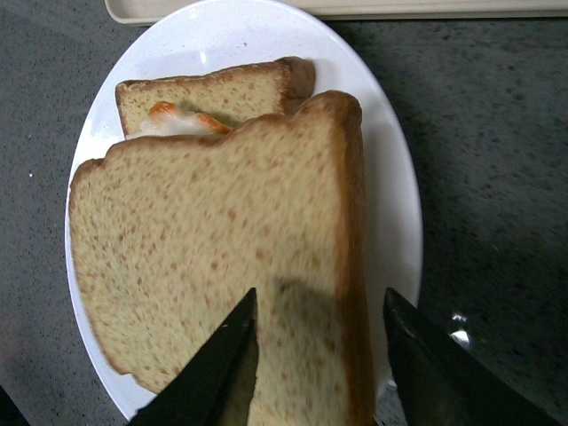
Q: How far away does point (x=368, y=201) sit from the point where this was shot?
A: Depth: 11.7 centimeters.
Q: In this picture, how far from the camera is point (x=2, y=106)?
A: Estimated at 35.8 centimeters.
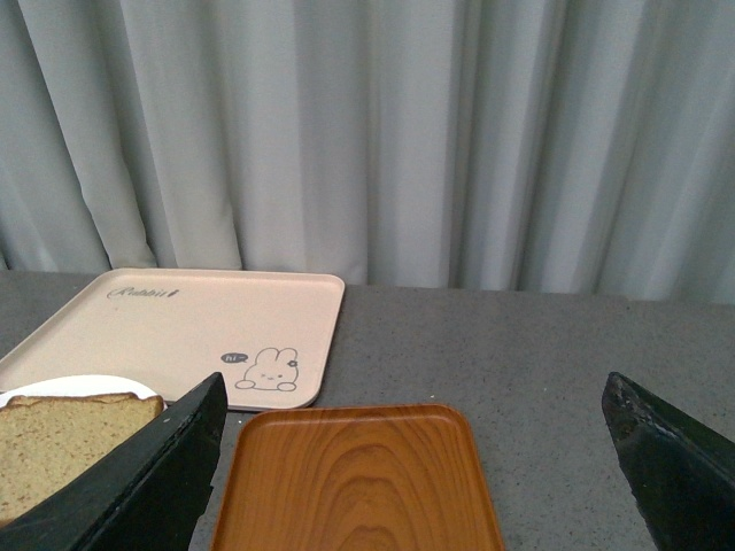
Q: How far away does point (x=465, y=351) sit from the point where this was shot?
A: Depth: 55.2 centimeters.
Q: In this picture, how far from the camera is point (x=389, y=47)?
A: Estimated at 53.1 centimeters.
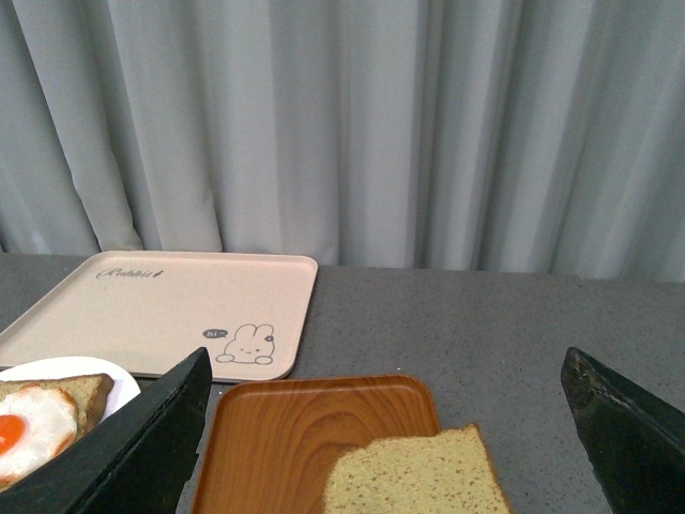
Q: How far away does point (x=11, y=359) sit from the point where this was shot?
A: Depth: 50.6 centimeters.
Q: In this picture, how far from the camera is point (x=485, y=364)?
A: Estimated at 49.4 centimeters.
